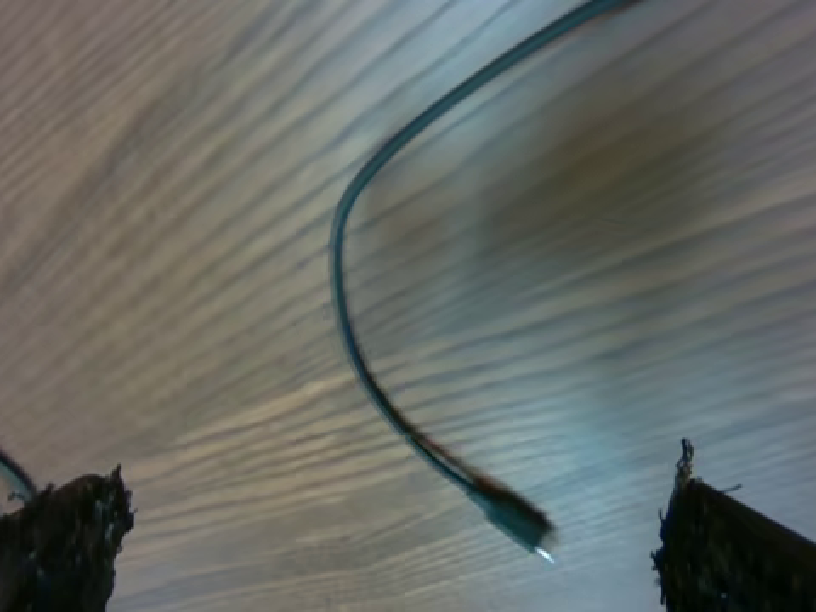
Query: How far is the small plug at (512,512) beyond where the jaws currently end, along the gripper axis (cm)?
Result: 9.4 cm
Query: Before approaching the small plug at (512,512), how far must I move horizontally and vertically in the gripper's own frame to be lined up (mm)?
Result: right: 45 mm / down: 96 mm
